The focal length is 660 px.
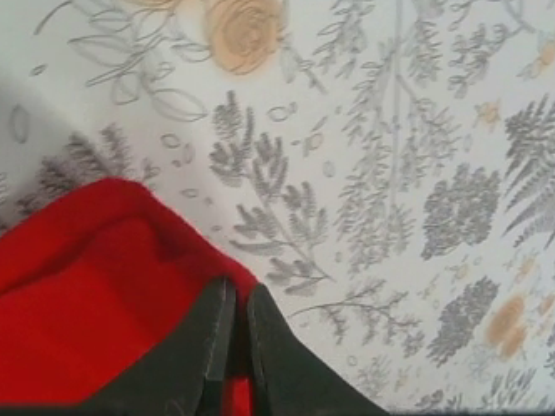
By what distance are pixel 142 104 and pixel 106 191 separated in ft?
0.088

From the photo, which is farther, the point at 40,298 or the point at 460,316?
the point at 460,316

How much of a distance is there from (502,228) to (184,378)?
12.42 inches

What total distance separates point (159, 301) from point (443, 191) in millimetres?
173

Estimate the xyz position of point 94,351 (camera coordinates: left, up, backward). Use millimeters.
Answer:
(52, -41, -184)

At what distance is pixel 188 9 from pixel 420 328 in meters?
0.242

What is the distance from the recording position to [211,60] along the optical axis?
0.193 metres

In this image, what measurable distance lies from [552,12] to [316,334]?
0.180 meters

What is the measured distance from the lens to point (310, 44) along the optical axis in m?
0.215

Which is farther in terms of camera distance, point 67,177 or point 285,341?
point 67,177

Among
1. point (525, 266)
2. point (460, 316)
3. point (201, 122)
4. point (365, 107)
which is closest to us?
point (201, 122)

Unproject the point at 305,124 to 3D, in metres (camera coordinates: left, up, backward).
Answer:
(-0.009, 0.029, -0.231)

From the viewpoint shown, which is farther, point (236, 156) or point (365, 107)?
point (365, 107)

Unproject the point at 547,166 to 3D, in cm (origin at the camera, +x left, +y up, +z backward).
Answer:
(-15.0, 2.3, -37.2)

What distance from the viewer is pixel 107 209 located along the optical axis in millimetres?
178

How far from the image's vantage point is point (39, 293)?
175 millimetres

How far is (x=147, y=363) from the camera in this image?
0.305 ft

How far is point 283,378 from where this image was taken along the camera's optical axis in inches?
3.45

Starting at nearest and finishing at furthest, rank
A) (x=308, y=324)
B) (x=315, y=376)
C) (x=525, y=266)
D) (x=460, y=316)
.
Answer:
(x=315, y=376), (x=308, y=324), (x=460, y=316), (x=525, y=266)

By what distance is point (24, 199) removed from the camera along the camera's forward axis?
174mm

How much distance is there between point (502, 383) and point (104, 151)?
40.5 cm

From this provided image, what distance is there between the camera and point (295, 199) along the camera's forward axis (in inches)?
9.68

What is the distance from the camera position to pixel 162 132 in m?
0.193
